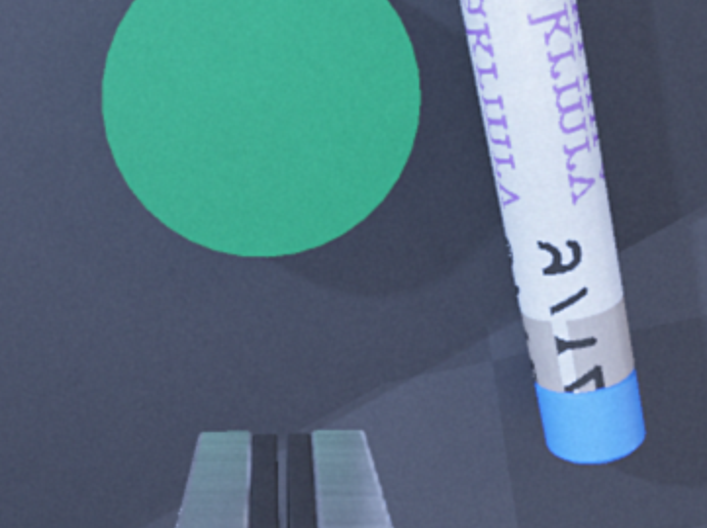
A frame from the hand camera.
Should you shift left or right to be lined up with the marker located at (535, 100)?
right
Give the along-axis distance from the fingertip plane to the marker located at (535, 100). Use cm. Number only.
4.2
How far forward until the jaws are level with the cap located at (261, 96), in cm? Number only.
4.2
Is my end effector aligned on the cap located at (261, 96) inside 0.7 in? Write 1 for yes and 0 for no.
0
